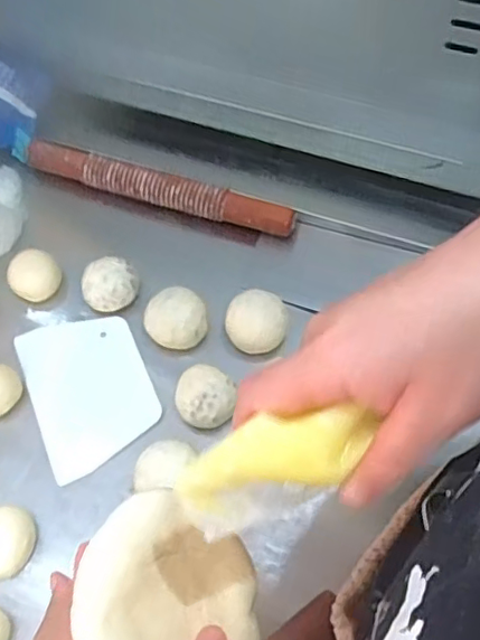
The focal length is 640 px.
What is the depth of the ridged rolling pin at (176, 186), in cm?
66.6
